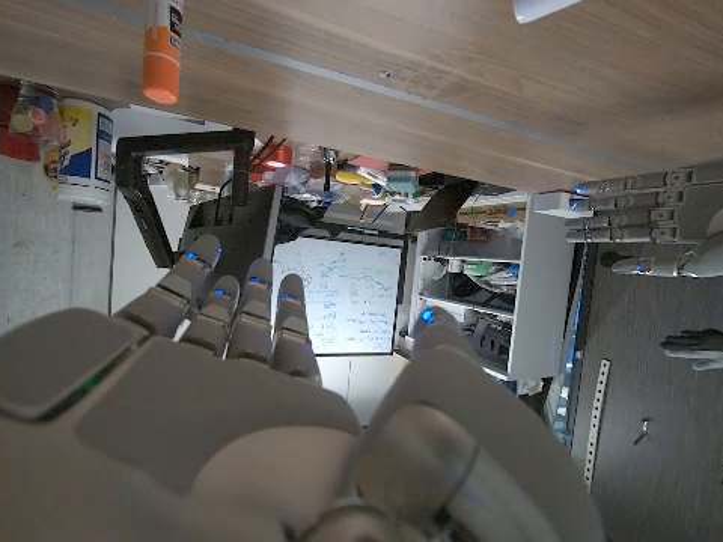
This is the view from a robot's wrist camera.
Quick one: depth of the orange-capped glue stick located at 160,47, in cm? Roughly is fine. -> It's 24 centimeters away.
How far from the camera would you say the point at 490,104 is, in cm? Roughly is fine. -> It's about 49 centimeters away.
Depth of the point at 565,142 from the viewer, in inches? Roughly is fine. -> Roughly 24 inches.
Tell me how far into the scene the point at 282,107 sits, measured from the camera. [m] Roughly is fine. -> 0.52 meters or so.
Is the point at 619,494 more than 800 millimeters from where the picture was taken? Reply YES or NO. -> YES
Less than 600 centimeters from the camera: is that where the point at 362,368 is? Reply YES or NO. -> YES
